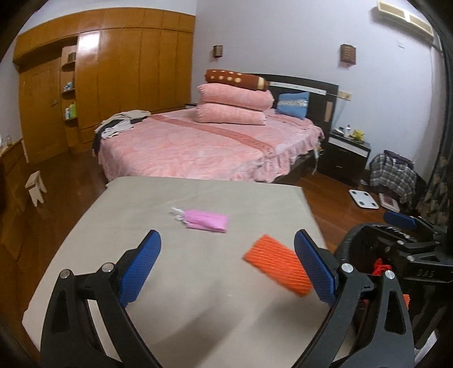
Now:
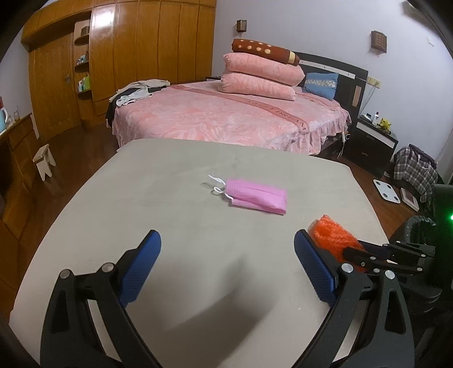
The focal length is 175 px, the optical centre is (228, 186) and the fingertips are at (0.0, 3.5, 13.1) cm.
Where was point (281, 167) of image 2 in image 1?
[231, 197]
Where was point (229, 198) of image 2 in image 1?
[187, 223]
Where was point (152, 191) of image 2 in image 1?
[133, 220]
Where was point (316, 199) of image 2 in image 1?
[259, 220]
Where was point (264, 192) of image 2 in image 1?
[210, 218]
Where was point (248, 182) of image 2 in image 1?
[200, 211]
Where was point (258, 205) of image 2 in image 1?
[206, 227]
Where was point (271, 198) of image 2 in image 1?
[215, 221]
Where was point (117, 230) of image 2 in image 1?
[109, 249]
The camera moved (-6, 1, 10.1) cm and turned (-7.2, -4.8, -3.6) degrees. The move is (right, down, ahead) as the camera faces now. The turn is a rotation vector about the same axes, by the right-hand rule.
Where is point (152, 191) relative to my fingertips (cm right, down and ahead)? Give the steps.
Same point in image 1: (133, 220)
Lens distortion: too large to triangulate
Depth ≈ 26.3 cm
Right of the camera ≈ -12.1 cm
Down from the camera ≈ 0.8 cm
Offset = (right, down, depth) - fingertips = (-12.1, 0.8, 26.3) - (0.0, 3.5, 13.1) = (-12.1, -2.7, 13.2) cm
Would the fingertips close on that exact spot? no
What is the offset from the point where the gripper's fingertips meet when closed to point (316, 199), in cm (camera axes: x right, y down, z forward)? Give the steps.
Same point in image 1: (259, 220)
Lens distortion: too large to triangulate
Depth ≈ 27.1 cm
Right of the camera ≈ 15.2 cm
Down from the camera ≈ 2.3 cm
Offset = (right, down, depth) - fingertips = (15.2, 2.3, 27.1) - (0.0, 3.5, 13.1) = (15.2, -1.2, 14.0) cm
Would the fingertips close on that exact spot? no
